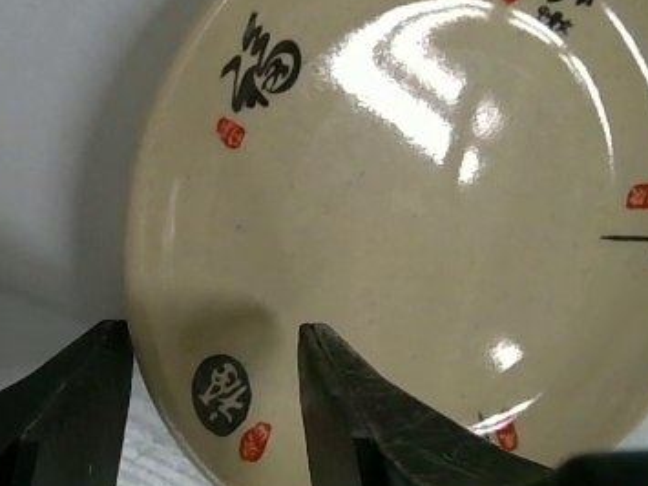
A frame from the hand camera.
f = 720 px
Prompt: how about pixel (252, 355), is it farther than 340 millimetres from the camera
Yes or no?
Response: No.

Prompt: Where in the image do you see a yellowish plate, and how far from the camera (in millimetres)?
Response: (435, 211), 168 millimetres

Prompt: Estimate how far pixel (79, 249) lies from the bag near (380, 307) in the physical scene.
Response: Not visible.

